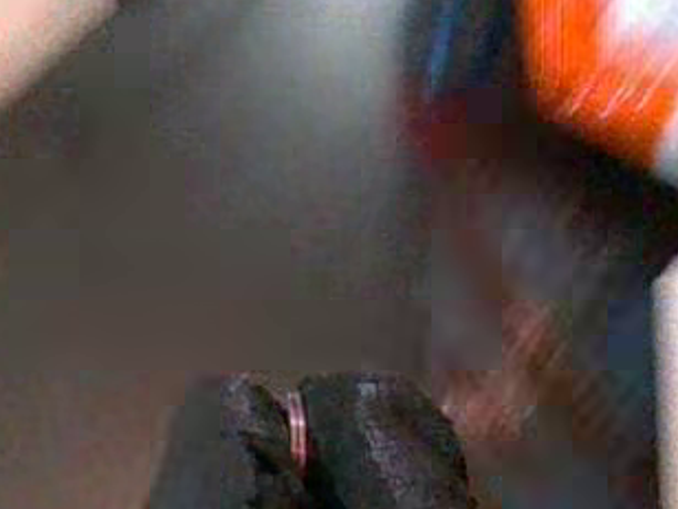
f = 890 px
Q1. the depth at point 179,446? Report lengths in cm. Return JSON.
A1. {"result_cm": 7.7}

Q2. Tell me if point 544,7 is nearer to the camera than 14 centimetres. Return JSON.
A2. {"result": false}

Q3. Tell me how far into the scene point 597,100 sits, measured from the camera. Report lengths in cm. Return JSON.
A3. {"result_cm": 17.7}

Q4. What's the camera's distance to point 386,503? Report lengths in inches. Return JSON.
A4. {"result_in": 2.7}

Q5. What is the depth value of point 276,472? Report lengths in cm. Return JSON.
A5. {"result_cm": 7.3}

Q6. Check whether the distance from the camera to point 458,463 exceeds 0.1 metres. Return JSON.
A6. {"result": false}

